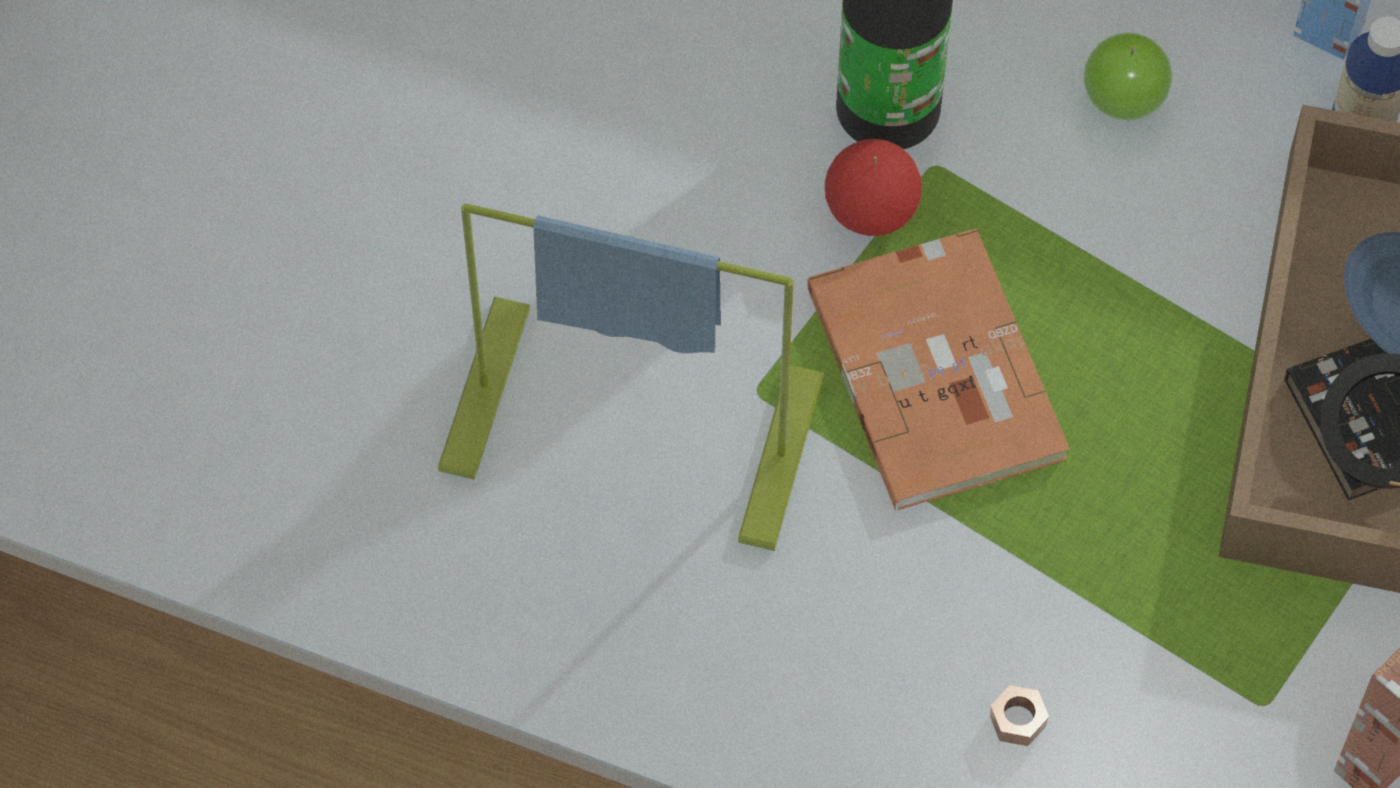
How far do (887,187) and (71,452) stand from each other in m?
0.686

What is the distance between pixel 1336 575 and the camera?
115.45 inches

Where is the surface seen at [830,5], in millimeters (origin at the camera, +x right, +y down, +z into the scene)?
(111, -330, 3189)

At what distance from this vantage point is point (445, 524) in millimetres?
2962

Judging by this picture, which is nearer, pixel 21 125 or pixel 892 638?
pixel 892 638

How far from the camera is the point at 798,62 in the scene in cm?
316.2

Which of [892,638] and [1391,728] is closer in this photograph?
[1391,728]

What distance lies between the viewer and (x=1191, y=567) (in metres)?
2.945

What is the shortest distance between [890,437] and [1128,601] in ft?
0.748

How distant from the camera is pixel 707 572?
2.943m

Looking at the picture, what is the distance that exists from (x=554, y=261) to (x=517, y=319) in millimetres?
256

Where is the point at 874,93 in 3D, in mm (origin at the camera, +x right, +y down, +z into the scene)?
(142, -244, 3048)

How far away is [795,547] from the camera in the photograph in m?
2.953

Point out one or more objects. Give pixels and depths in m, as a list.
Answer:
- bottle (1372, 73): 3.044 m

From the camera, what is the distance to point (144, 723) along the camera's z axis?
3.677 metres

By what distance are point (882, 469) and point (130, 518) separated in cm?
59.5

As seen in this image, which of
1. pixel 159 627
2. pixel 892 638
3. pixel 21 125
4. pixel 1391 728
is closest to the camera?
pixel 1391 728

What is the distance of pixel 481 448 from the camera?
9.779ft
